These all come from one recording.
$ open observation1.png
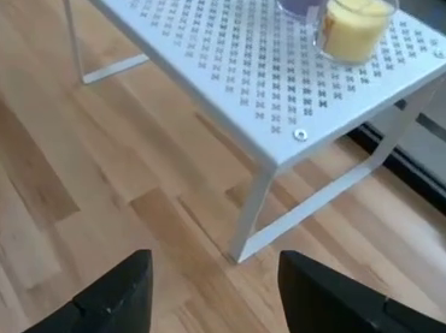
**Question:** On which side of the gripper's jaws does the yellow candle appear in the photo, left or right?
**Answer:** right

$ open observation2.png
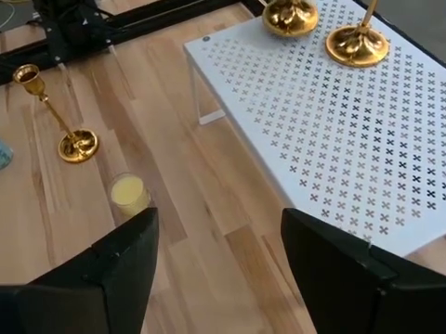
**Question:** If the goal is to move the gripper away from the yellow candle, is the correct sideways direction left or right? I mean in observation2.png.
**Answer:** right

